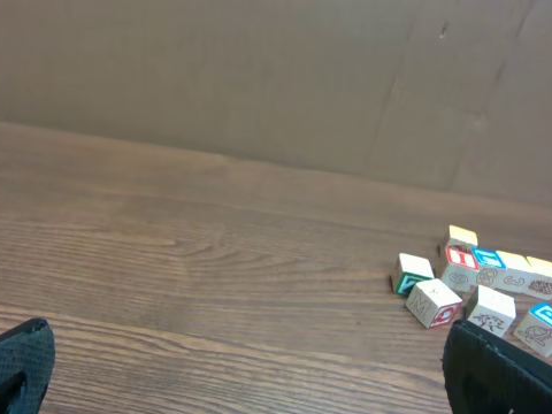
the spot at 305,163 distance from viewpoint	24.7 in
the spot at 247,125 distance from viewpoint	23.6 in
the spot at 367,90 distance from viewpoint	22.4 in
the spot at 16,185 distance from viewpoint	17.0 in
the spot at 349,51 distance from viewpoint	21.3 in
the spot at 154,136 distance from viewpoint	24.0 in
